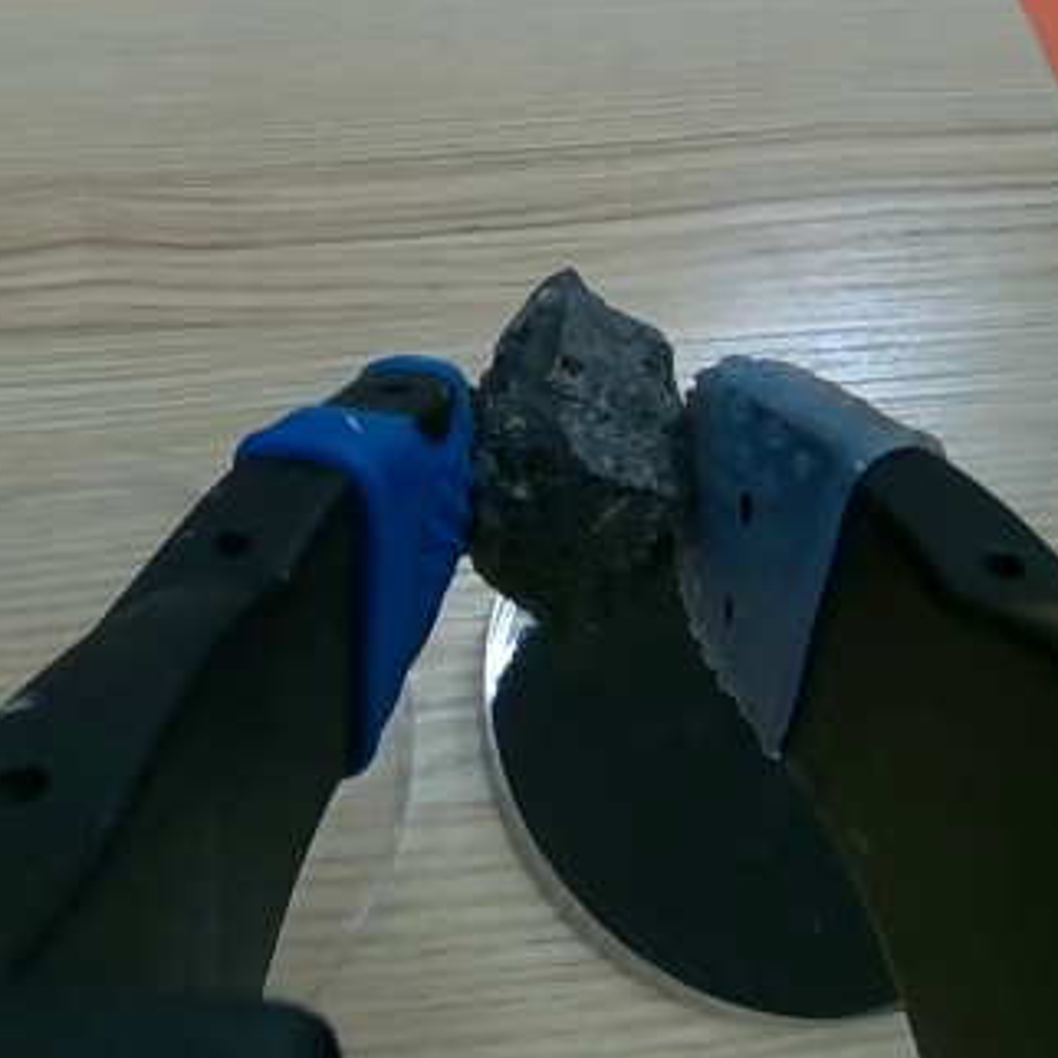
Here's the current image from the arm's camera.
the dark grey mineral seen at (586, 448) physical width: 1 inch
